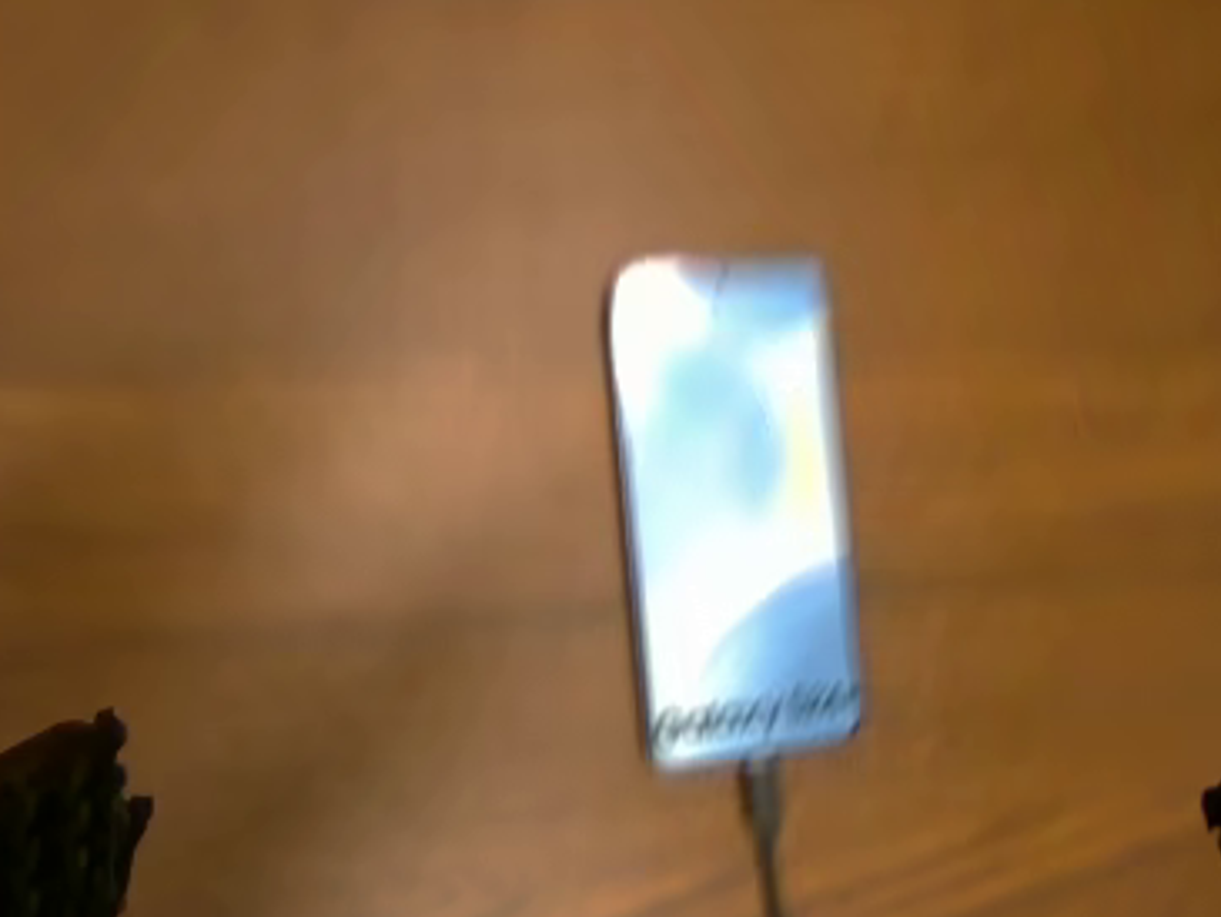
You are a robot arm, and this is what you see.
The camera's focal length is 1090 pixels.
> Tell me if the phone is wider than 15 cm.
nope
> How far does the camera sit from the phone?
~37.2 cm
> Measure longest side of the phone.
~16.9 cm
